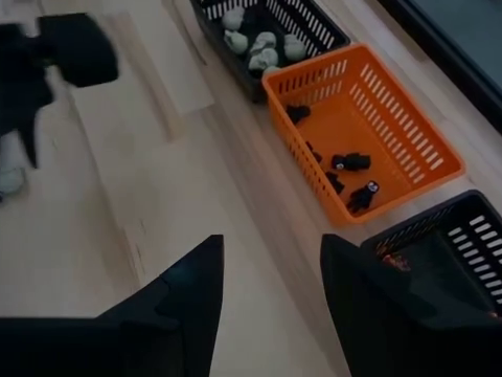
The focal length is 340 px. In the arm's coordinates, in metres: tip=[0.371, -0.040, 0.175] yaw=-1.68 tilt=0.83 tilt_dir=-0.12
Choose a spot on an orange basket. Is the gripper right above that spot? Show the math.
Orange basket: pixel (360, 125)
Spot straight below the gripper: (249, 316)
Offset right in the image ≈ 0.116 m
Offset up in the image ≈ 0.186 m
Image right, in the arm's axes = (cos(yaw), sin(yaw)) = (cos(-1.68), sin(-1.68)) = (-0.109, -0.994)
Image up, in the arm's axes = (-sin(yaw), cos(yaw)) = (0.994, -0.109)
Move = offset right × image right + offset up × image up = 0.116 × (-0.109, -0.994) + 0.186 × (0.994, -0.109) = (0.172, -0.136) m
New position = tip + move = (0.371, -0.040) + (0.172, -0.136) = (0.543, -0.176) m
Distance to move = √(0.172² + (-0.136)²) = 0.219 m
Lined up (within 0.02 m)? 0.219 ≥ 0.02, so no
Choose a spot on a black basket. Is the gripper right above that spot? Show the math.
Black basket: pixel (466, 251)
Spot straight below the gripper: (249, 316)
Offset right in the image ≈ 0.184 m
Offset up in the image ≈ 0.049 m
Image right, in the arm's axes = (cos(yaw), sin(yaw)) = (cos(-1.68), sin(-1.68)) = (-0.109, -0.994)
Image up, in the arm's axes = (-sin(yaw), cos(yaw)) = (0.994, -0.109)
Move = offset right × image right + offset up × image up = 0.184 × (-0.109, -0.994) + 0.049 × (0.994, -0.109) = (0.029, -0.188) m
New position = tip + move = (0.371, -0.040) + (0.029, -0.188) = (0.400, -0.228) m
Distance to move = √(0.029² + (-0.188)²) = 0.190 m
Lined up (within 0.02 m)? 0.190 ≥ 0.02, so no
